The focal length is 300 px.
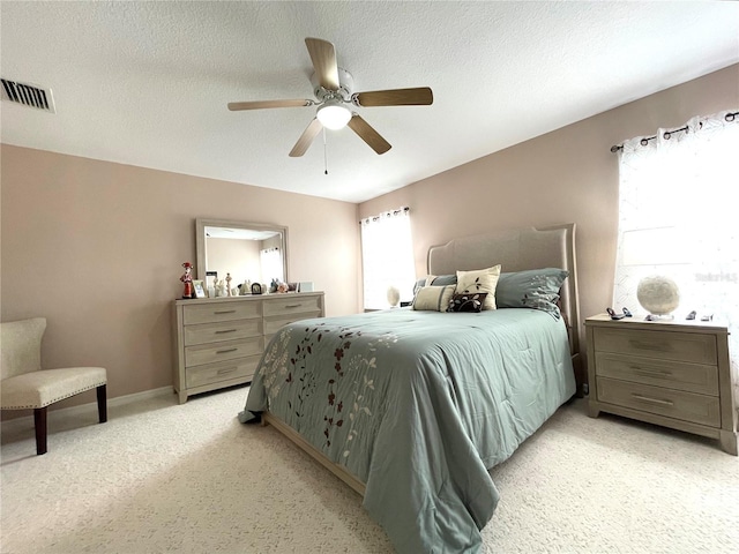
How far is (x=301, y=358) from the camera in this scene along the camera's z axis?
1891mm

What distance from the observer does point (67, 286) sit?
8.99 ft

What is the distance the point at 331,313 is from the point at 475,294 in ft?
8.47

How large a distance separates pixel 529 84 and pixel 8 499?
13.1 feet

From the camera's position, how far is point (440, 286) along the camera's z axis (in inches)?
110

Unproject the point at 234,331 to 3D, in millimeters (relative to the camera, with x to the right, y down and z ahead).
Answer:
(-1448, 590, 3188)

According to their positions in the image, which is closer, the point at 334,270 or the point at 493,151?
the point at 493,151

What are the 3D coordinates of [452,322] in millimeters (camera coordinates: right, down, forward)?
(525, 290, 1883)

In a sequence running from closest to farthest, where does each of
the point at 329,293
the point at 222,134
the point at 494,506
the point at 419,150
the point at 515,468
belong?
1. the point at 494,506
2. the point at 515,468
3. the point at 222,134
4. the point at 419,150
5. the point at 329,293

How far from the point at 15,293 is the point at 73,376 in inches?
40.0

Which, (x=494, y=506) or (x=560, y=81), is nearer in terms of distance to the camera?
(x=494, y=506)

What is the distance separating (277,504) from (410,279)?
3.12 m

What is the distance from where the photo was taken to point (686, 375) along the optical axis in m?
1.79

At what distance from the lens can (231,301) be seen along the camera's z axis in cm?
317

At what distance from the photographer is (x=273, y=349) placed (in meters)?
2.20

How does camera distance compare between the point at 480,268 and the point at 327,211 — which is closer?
the point at 480,268

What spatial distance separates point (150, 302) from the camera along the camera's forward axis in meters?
3.15

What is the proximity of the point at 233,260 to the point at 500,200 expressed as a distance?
320 cm

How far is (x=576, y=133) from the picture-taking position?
105 inches

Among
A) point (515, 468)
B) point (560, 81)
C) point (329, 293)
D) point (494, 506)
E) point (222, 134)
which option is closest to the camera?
point (494, 506)

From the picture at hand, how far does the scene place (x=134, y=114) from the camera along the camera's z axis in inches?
88.1

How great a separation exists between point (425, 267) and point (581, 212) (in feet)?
5.96

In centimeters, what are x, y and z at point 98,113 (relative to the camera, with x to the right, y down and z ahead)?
(-201, -122, 220)
